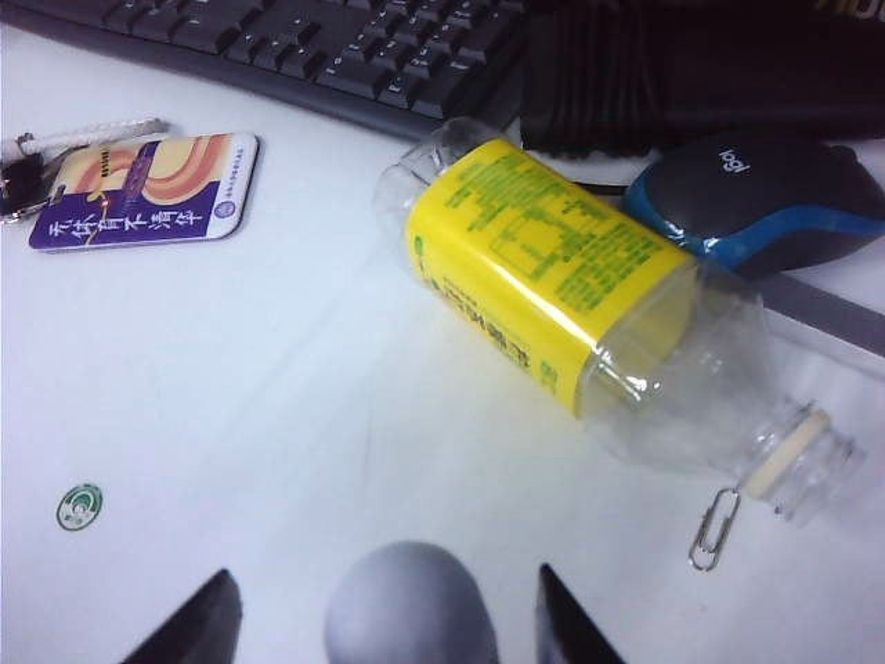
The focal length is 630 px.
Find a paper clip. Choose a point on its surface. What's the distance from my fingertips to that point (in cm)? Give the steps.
Where the fingertips would meet: at (391, 574), depth ≈ 9.6 cm
Paper clip: at (701, 545), depth ≈ 19.9 cm
Ahead = object depth - fingertip depth = 19.9 - 9.6 = 10.3 cm
Right of the fingertips ≈ 8.8 cm
Down from the fingertips ≈ 3.1 cm
Straight-line distance = √(ahead² + right² + down²) = √(10.3² + 8.8² + 3.1²) = 13.9 cm
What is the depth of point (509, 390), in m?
0.237
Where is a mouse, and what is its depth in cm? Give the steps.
Location: (761, 201)
Edges: (754, 130), (754, 277)
Apparent size = 277 - 130 = 147 px
Physical size ≈ 5.2 cm
Depth = focal length · physical size / apparent size = 630 · 5.2 / 147 = 22.3 cm
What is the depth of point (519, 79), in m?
0.303
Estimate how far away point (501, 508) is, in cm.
21.6
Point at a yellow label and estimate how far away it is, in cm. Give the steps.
Location: (535, 262)
Edges: (479, 328), (583, 190)
Apparent size = √((583 - 479)² + (328 - 190)²) = 173 px
Physical size ≈ 5.8 cm
Depth = focal length · physical size / apparent size = 630 · 5.8 / 173 = 21.1 cm
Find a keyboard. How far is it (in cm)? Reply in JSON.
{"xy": [397, 68], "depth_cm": 30.0}
